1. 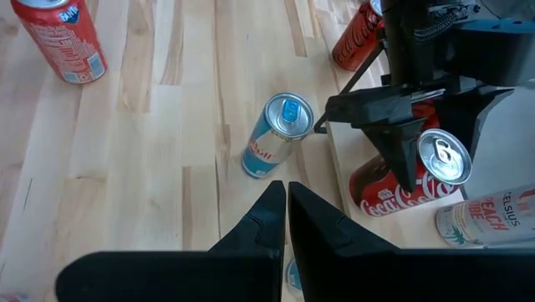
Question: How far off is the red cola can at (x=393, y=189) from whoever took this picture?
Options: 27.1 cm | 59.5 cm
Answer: 27.1 cm

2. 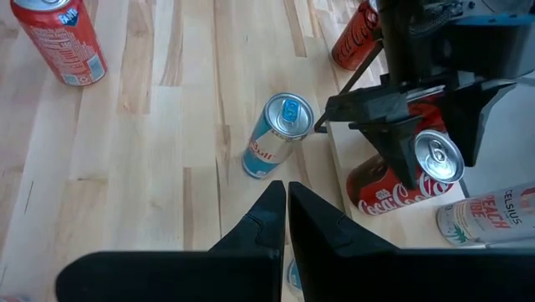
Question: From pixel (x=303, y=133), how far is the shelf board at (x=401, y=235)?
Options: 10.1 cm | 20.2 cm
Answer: 20.2 cm

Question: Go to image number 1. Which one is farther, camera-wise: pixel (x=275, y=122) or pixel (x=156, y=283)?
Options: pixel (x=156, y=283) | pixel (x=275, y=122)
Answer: pixel (x=275, y=122)

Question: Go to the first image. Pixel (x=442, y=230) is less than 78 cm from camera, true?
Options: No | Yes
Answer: Yes

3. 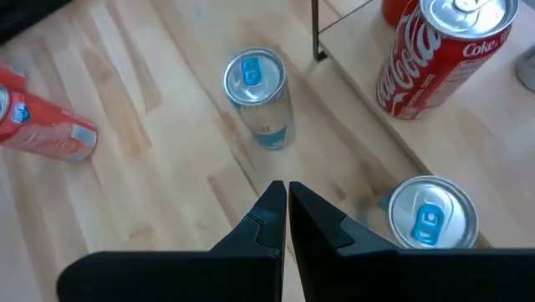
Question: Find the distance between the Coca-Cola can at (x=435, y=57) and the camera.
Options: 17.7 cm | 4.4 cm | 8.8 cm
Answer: 17.7 cm

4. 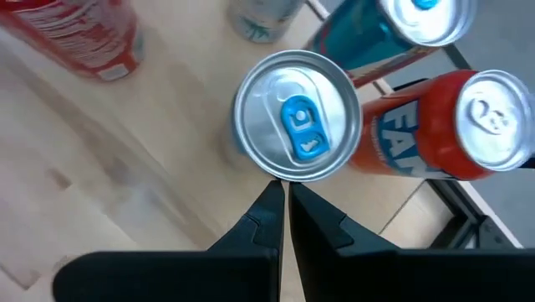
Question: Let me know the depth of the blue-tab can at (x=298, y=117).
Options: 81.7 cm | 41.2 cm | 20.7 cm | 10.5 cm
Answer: 10.5 cm

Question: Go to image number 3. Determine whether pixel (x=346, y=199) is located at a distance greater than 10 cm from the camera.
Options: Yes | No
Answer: Yes

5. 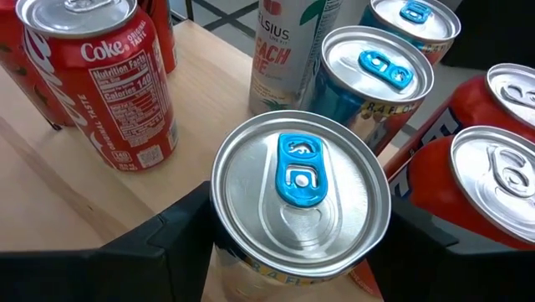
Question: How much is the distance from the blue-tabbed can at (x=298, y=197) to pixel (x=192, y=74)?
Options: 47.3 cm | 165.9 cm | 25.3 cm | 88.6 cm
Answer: 25.3 cm

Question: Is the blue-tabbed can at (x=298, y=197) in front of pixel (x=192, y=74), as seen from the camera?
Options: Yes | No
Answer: Yes

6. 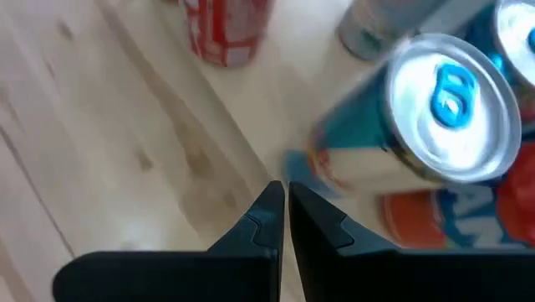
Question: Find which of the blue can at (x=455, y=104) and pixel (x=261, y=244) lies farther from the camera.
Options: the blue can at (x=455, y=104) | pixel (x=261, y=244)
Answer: the blue can at (x=455, y=104)

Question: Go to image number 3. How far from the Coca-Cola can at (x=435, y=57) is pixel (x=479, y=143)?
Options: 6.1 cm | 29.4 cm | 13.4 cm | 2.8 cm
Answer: 13.4 cm

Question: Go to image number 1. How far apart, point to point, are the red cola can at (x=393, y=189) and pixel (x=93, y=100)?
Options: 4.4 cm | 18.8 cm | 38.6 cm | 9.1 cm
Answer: 38.6 cm

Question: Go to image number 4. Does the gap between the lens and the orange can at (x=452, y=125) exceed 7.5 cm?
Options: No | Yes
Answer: Yes

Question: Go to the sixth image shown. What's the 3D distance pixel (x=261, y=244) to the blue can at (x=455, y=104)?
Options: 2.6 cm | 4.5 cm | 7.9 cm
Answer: 7.9 cm

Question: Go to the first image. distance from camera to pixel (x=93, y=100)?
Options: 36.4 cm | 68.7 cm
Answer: 36.4 cm

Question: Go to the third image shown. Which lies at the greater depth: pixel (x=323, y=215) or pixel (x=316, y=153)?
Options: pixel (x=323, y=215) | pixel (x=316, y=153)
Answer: pixel (x=316, y=153)

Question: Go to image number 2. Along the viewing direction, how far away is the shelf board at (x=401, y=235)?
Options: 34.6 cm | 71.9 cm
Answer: 34.6 cm

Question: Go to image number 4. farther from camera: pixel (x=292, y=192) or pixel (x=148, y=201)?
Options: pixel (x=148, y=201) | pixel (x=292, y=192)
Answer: pixel (x=148, y=201)

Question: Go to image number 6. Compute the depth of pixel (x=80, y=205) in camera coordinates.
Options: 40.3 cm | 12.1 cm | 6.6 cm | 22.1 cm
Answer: 22.1 cm

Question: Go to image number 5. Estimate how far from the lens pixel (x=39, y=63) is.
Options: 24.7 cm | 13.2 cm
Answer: 13.2 cm

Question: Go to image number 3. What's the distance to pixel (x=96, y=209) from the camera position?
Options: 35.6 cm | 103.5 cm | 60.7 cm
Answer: 35.6 cm

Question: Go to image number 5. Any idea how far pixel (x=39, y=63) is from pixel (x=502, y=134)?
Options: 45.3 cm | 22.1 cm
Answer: 22.1 cm

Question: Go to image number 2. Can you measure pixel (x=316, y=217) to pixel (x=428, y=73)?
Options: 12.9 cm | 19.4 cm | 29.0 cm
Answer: 19.4 cm

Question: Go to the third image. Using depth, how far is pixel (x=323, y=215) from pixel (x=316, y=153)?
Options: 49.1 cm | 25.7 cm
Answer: 25.7 cm

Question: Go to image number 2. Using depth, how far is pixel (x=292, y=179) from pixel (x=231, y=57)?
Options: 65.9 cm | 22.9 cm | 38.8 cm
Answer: 22.9 cm

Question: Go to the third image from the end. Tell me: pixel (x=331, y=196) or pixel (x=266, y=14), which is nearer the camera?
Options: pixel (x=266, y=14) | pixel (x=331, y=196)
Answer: pixel (x=266, y=14)

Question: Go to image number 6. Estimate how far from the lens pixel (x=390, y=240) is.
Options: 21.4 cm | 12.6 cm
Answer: 21.4 cm

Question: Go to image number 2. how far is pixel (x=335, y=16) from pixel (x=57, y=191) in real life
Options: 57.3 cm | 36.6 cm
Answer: 57.3 cm

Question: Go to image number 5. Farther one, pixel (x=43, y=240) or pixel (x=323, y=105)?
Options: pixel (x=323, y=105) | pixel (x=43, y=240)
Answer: pixel (x=43, y=240)

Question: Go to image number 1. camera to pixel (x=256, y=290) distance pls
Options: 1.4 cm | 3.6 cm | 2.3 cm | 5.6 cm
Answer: 3.6 cm

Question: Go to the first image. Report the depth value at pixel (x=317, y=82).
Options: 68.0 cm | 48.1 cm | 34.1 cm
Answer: 48.1 cm

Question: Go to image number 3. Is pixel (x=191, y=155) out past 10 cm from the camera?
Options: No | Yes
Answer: Yes

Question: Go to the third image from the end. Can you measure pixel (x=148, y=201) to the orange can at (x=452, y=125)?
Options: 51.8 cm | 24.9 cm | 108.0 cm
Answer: 24.9 cm

